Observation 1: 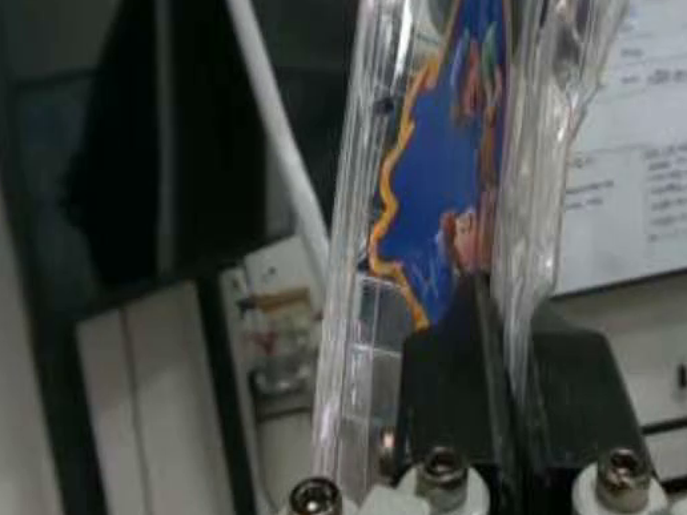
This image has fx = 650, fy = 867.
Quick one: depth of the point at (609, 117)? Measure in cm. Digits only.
230.9
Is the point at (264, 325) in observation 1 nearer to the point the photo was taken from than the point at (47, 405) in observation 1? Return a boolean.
False
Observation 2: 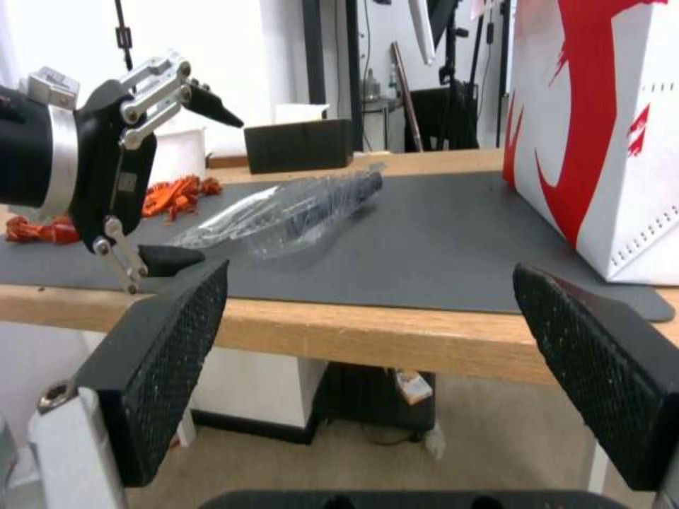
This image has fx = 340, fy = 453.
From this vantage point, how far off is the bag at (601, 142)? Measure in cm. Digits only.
23.4
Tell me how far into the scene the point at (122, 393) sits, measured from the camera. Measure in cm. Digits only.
6.5
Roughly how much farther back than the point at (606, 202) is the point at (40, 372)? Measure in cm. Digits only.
91.9
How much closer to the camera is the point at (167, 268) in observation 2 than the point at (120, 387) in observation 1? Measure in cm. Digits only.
74.1
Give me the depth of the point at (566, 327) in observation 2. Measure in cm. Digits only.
9.3
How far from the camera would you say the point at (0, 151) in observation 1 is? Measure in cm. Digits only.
75.8
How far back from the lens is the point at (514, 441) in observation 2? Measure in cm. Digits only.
113.4
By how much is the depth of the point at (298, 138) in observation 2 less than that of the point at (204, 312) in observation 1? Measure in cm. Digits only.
56.4
